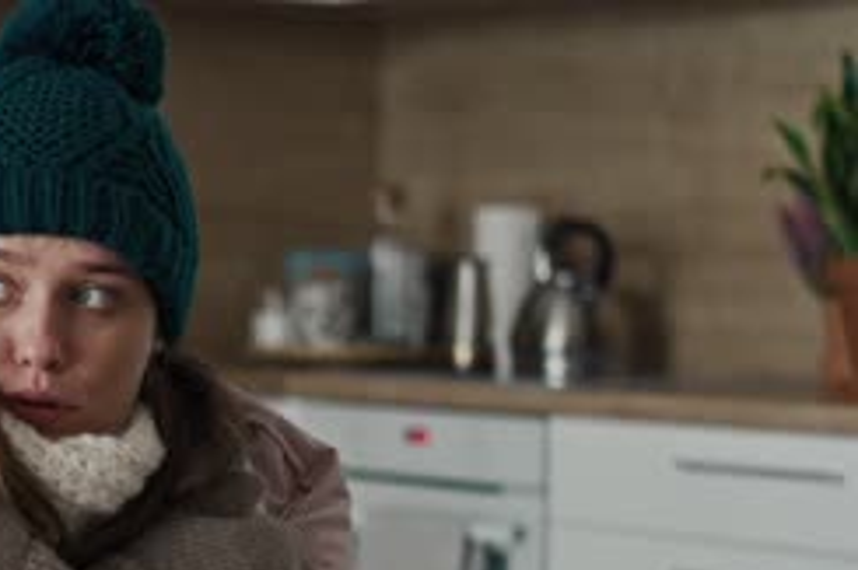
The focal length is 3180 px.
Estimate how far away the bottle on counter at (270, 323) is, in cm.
502.3
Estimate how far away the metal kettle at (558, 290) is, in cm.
467.6
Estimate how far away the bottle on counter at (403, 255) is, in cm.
498.8
